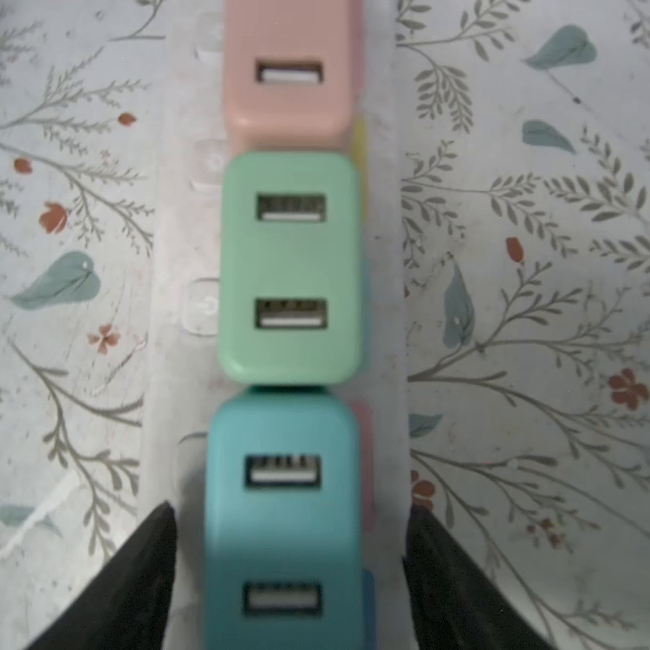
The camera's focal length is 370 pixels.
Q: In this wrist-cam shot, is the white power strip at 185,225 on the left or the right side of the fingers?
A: left
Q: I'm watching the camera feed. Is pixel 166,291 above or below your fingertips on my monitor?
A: above
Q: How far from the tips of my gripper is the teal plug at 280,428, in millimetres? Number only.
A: 47
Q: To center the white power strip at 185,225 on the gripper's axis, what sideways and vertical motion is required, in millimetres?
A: left by 31, up by 60
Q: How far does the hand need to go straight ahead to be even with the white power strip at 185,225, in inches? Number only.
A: 2.0
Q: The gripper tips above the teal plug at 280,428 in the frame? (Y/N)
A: N
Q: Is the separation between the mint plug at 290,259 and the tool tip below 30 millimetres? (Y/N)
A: N
